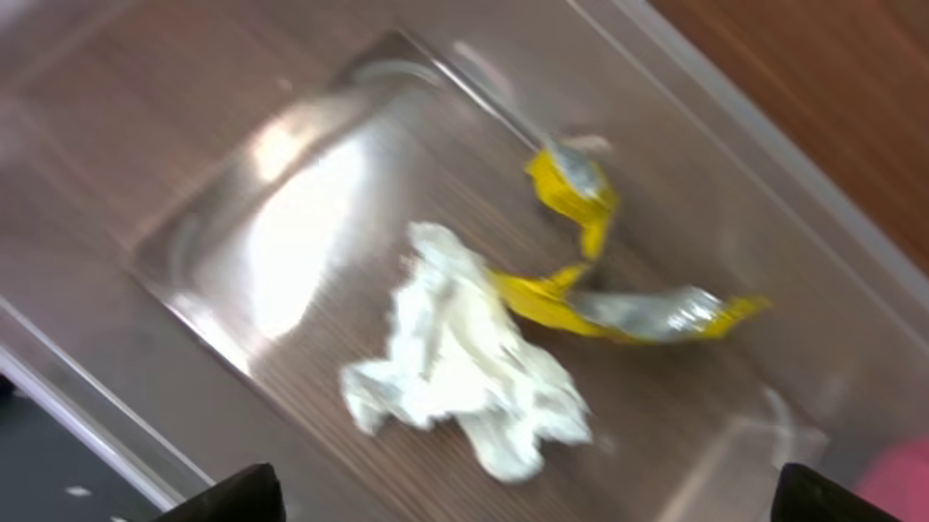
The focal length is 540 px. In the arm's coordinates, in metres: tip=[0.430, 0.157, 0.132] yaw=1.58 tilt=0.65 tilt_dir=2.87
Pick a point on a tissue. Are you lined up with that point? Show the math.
Tissue: at (462, 371)
Where the gripper would land if lowered straight down: (464, 435)
Gap right in the image ≈ -0.003 m
Gap up in the image ≈ 0.025 m
Image right, in the arm's axes = (cos(yaw), sin(yaw)) = (cos(1.58), sin(1.58)) = (-0.009, 1.000)
Image up, in the arm's axes = (-sin(yaw), cos(yaw)) = (-1.000, -0.009)
Move = gap right × image right + gap up × image up = -0.003 × (-0.009, 1.000) + 0.025 × (-1.000, -0.009) = (-0.025, -0.003) m
Goal = tip + move = (0.430, 0.157) + (-0.025, -0.003) = (0.405, 0.154) m
Distance to move = √((-0.025)² + (-0.003)²) = 0.025 m
Lined up (within 0.02 m)? 0.025 ≥ 0.02, so no
